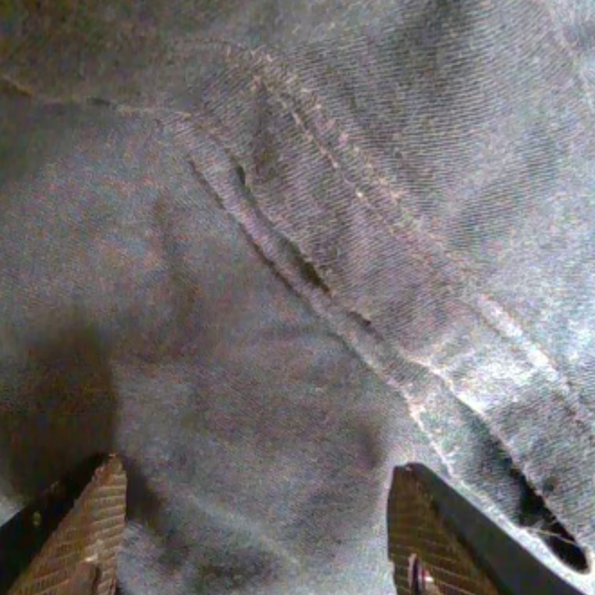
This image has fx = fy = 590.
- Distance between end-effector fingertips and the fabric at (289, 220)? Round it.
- 5 centimetres.
